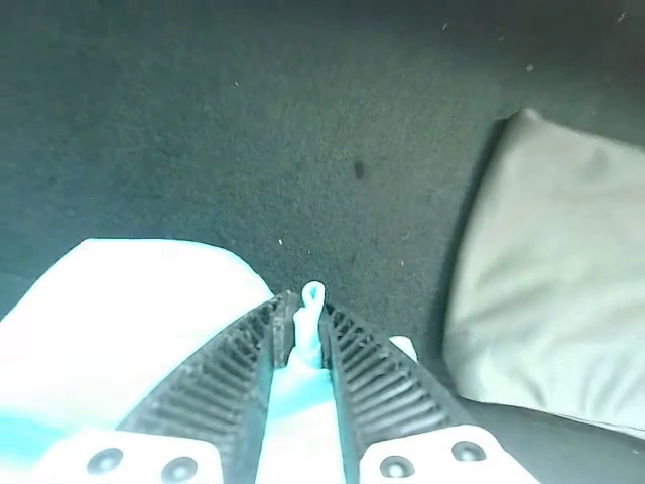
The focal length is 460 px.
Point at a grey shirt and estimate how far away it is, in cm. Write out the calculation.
Pixel: (554, 304)
Endpoints: (544, 120), (544, 410)
Span in pixels = 410 - 120 = 290 px
True span ≈ 16.0 cm
Depth = focal length · true span / span in pixels = 460 · 16.0 / 290 = 25.4 cm
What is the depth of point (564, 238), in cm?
26.0
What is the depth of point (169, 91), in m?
0.26
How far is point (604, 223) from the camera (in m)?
0.26
